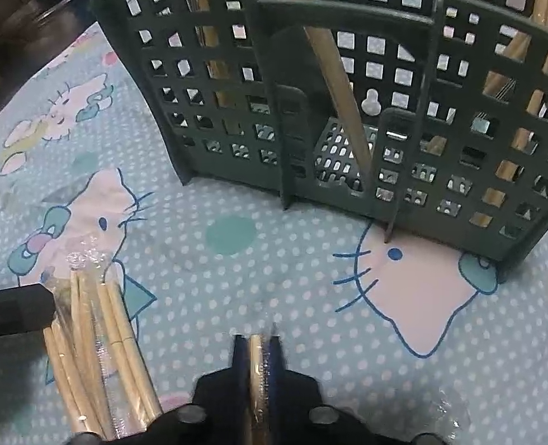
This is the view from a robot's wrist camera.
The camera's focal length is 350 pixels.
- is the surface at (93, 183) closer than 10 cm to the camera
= No
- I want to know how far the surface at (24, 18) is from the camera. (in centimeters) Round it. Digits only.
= 60
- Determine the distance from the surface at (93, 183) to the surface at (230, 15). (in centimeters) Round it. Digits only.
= 14
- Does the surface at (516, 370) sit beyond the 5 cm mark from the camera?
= Yes
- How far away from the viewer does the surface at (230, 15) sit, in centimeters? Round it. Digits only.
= 9
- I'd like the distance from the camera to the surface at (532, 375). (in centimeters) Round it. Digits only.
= 10
